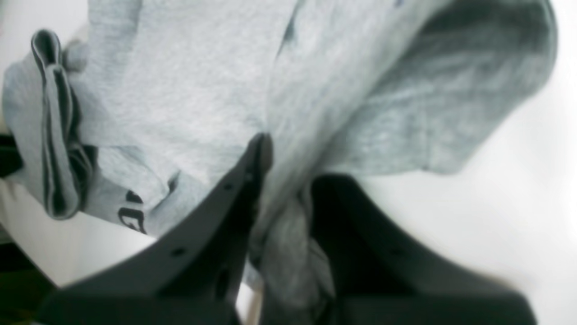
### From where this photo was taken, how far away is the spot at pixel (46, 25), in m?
roughly 0.26 m

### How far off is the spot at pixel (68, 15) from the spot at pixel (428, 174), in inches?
roughly 14 in

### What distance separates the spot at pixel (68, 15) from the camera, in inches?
roughly 10 in

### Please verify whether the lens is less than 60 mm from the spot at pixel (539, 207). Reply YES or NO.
NO

